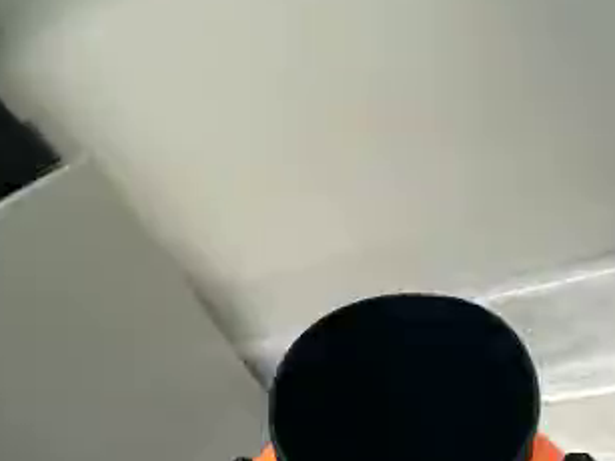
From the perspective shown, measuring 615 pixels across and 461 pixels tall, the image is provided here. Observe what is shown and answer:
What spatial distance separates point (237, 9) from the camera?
413mm

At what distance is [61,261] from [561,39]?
377 mm

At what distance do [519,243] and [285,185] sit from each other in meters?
0.217

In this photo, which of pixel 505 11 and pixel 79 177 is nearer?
pixel 505 11

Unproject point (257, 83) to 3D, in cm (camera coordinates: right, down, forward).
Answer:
(-3.6, -11.2, 43.2)

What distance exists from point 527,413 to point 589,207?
325 millimetres

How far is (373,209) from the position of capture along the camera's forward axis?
1.463 ft

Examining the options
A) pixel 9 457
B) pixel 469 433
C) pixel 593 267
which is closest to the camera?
pixel 469 433

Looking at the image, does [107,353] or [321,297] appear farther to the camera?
[321,297]

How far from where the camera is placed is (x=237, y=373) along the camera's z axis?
47.5cm

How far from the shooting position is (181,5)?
1.394 feet

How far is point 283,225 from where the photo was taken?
1.587 ft

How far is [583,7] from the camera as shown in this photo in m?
0.331

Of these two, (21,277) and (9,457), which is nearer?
(9,457)

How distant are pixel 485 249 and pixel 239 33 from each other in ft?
0.853

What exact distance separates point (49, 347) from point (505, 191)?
0.354 meters

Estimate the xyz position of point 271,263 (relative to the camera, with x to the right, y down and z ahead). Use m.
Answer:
(-0.036, 0.035, 0.509)

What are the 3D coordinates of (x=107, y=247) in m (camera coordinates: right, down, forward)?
(-0.147, 0.017, 0.404)

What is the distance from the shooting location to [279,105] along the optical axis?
43.4 centimetres

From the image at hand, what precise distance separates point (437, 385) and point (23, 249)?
299 mm

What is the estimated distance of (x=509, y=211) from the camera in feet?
1.325

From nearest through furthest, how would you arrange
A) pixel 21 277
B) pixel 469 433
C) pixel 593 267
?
pixel 469 433
pixel 21 277
pixel 593 267

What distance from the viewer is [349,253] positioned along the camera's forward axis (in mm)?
474
